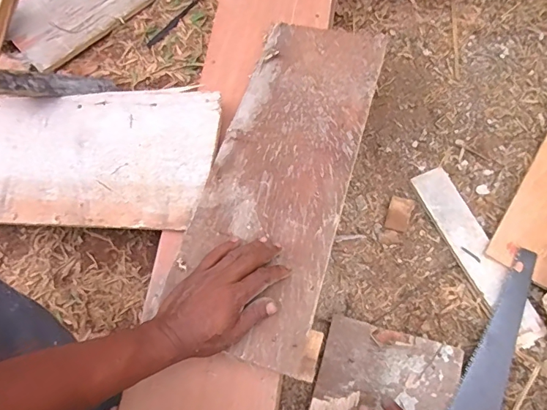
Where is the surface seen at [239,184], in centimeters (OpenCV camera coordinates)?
(-4.5, -2.7, 55.6)

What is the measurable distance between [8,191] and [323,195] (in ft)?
1.55

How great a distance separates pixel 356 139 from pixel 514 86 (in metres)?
0.42

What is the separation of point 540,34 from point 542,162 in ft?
0.94

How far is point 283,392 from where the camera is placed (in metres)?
0.64

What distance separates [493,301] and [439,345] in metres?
0.11

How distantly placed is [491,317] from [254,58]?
534 mm

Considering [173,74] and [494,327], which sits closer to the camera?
[494,327]

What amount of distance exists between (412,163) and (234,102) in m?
0.34

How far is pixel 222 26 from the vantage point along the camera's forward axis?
2.280ft

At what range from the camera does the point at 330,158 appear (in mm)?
570

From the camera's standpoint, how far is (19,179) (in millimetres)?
637

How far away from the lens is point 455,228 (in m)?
0.69

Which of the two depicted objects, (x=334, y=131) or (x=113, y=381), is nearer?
(x=113, y=381)

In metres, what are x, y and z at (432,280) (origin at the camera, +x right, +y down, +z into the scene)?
(0.256, 0.121, 0.681)

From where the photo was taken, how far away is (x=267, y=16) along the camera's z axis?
2.265 ft

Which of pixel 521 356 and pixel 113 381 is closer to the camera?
pixel 113 381

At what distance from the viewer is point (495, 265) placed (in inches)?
25.92

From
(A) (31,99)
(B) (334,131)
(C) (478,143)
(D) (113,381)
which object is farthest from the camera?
(C) (478,143)

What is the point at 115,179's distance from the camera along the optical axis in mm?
599

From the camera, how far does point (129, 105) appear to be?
63.0 cm

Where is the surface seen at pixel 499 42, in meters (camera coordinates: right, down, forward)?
(0.441, -0.319, 0.827)

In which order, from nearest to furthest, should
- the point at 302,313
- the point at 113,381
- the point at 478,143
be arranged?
the point at 113,381
the point at 302,313
the point at 478,143
